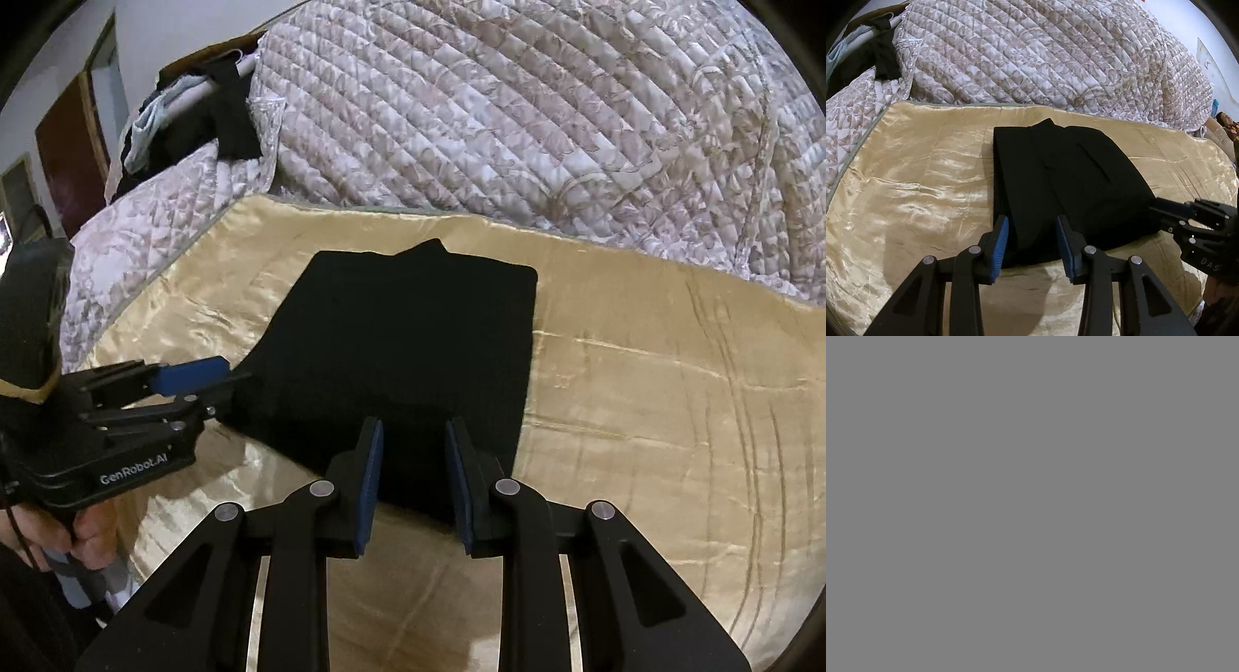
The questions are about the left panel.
Question: Is the surface at 314,262 nearer to the camera than the surface at 410,110, or the other way round? Answer in JSON.
Answer: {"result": "surface at 314,262"}

Question: Check whether the surface at 595,486 lies at a greater depth than the surface at 428,349. Answer in JSON.
Answer: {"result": false}

Question: Any idea how far the surface at 595,486 is from the surface at 314,262 in centimeters? Answer in JSON.
Answer: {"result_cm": 27.7}

Question: Figure out whether the surface at 465,140 or the surface at 588,275 is nearer the camera. Answer in JSON.
Answer: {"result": "surface at 588,275"}

Question: how about the surface at 435,256, is it farther than 20 centimetres from the camera
Answer in JSON.
Answer: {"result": true}

Question: The surface at 428,349 is how far from the surface at 588,275 in centimeters? Answer in JSON.
Answer: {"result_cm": 19.1}

Question: I want to know how far the surface at 435,256 is from the surface at 410,110. Answer in centimeters. Answer in JSON.
Answer: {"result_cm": 26.2}

